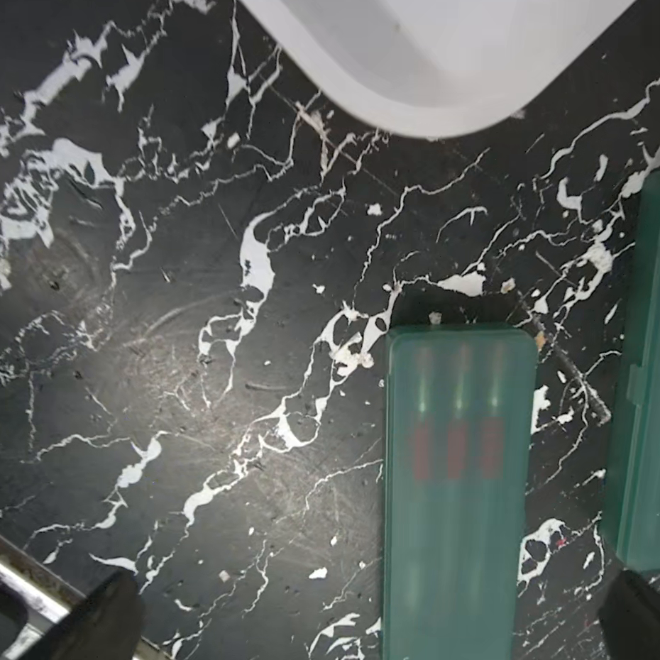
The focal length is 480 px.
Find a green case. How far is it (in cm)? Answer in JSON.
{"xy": [459, 377], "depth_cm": 21.4}
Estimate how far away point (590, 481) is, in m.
0.270
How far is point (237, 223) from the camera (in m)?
0.209
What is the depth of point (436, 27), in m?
0.201
